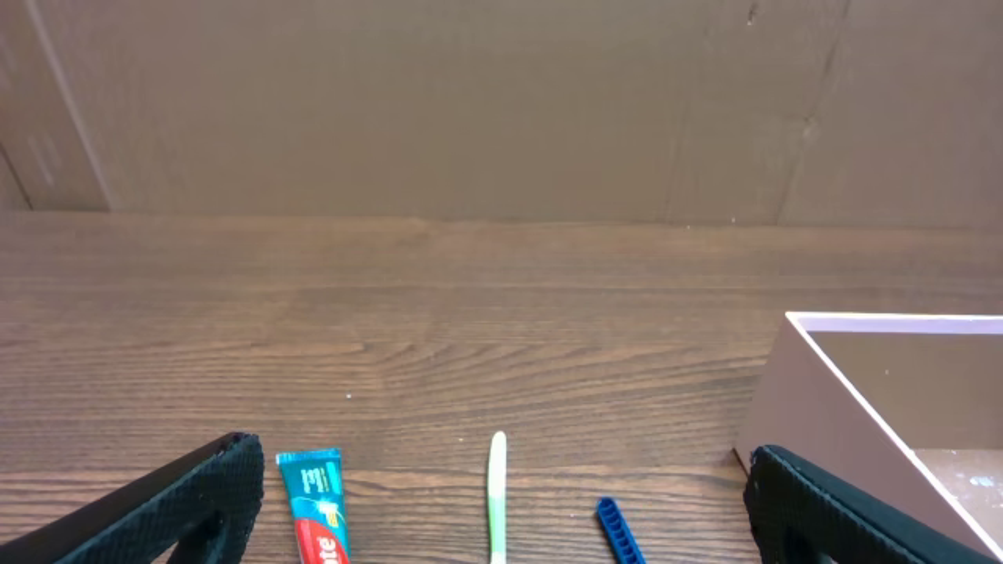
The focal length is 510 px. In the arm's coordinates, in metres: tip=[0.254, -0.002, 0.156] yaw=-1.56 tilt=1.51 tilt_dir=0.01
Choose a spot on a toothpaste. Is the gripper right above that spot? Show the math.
Toothpaste: at (311, 469)
Going straight down, the gripper lands: below the picture
Gap right in the picture ≈ -0.099 m
Gap up in the picture ≈ 0.125 m
Picture right, in the arm's axes = (cos(yaw), sin(yaw)) = (cos(-1.56), sin(-1.56)) = (0.011, -1.000)
Picture up, in the arm's axes = (-sin(yaw), cos(yaw)) = (1.000, 0.011)
Move = gap right × picture right + gap up × picture up = -0.099 × (0.011, -1.000) + 0.125 × (1.000, 0.011) = (0.124, 0.100) m
Goal = tip + move = (0.254, -0.002) + (0.124, 0.100) = (0.378, 0.098) m
Distance to move = √(0.124² + 0.100²) = 0.159 m
Lined up (within 0.02 m)? 0.159 ≥ 0.02, so no
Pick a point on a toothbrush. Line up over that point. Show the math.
Toothbrush: at (499, 444)
Going straight down, the gripper lands: below the picture
Gap right in the picture ≈ 0.006 m
Gap up in the picture ≈ 0.150 m
Picture right, in the arm's axes = (cos(yaw), sin(yaw)) = (cos(-1.56), sin(-1.56)) = (0.011, -1.000)
Picture up, in the arm's axes = (-sin(yaw), cos(yaw)) = (1.000, 0.011)
Move = gap right × picture right + gap up × picture up = 0.006 × (0.011, -1.000) + 0.150 × (1.000, 0.011) = (0.150, -0.004) m
Goal = tip + move = (0.254, -0.002) + (0.150, -0.004) = (0.404, -0.006) m
Distance to move = √(0.150² + (-0.004)²) = 0.150 m
Lined up to begin with (within 0.02 m)? 0.150 ≥ 0.02, so no
